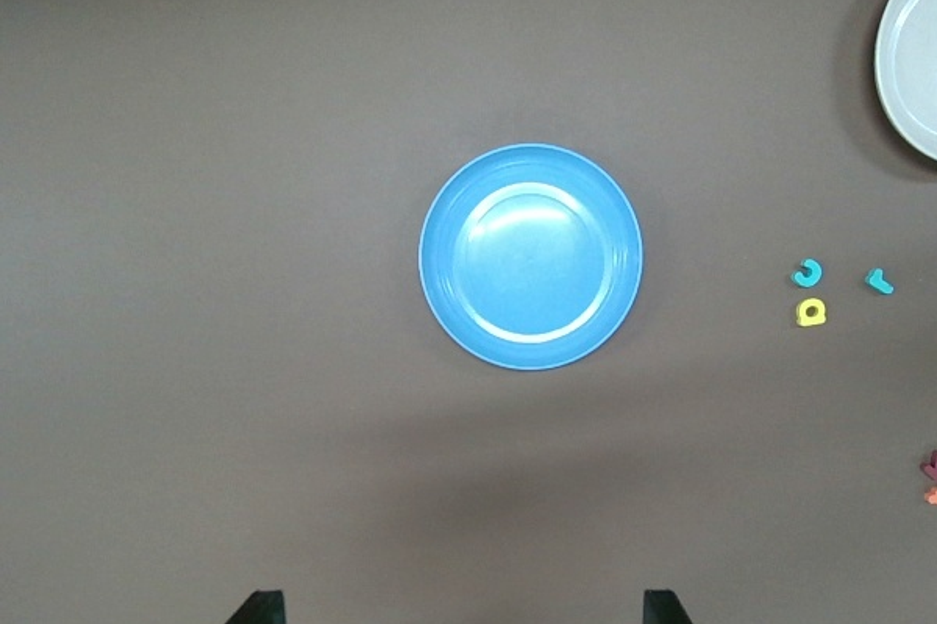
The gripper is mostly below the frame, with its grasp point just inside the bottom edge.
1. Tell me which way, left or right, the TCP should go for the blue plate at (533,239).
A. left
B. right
B. right
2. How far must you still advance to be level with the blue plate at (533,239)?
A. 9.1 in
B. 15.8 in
B. 15.8 in
